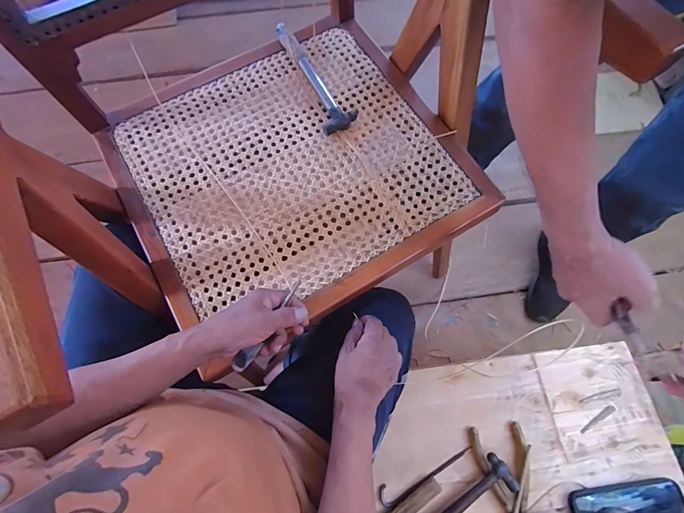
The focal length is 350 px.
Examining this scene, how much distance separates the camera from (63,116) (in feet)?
3.49

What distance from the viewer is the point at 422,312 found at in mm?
936

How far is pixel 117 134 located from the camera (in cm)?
55.7

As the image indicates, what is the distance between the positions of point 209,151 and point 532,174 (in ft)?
1.52

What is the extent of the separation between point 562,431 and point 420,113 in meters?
0.56

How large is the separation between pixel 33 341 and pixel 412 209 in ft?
1.48

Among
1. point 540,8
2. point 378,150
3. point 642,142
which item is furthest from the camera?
point 642,142

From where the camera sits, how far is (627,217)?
0.72m

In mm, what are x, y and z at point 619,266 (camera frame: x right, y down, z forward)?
(277, 10, 347)

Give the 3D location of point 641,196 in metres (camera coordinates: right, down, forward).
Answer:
(0.589, -0.118, 0.683)

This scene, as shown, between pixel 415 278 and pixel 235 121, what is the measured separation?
24.09 inches

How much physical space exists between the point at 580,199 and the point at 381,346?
268 mm

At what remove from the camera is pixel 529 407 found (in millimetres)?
561

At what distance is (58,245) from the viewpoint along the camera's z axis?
36.3cm

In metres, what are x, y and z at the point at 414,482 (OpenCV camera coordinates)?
(0.109, 0.340, 0.522)

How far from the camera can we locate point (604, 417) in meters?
0.55

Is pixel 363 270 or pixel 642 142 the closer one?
pixel 363 270

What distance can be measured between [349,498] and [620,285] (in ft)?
1.15

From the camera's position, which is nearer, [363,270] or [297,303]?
[297,303]

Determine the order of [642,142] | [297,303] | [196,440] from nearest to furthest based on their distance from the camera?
[196,440] < [297,303] < [642,142]

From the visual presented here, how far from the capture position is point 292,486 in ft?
1.24

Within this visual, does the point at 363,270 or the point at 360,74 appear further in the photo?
the point at 360,74

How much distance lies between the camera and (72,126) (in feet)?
3.44
